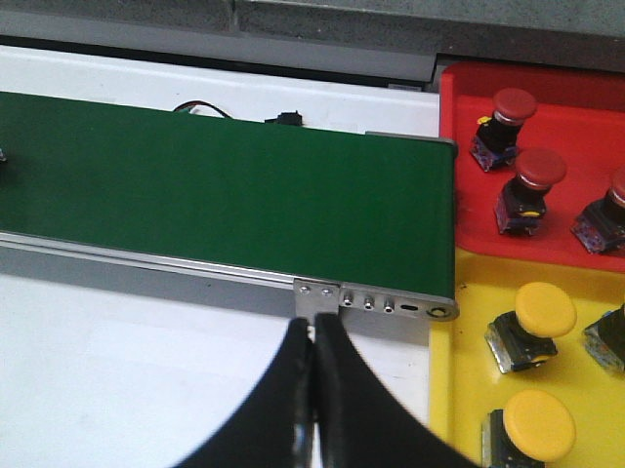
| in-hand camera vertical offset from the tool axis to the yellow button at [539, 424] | Down 5 inches |
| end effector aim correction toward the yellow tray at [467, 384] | Right 4 inches and down 6 inches |
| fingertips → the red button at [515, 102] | 15 inches |
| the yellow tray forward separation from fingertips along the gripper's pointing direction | 8 inches |
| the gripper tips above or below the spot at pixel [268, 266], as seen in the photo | Below |
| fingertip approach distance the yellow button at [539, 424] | 4 inches |
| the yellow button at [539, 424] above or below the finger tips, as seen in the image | Below |
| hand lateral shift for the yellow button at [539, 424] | Right 5 inches |
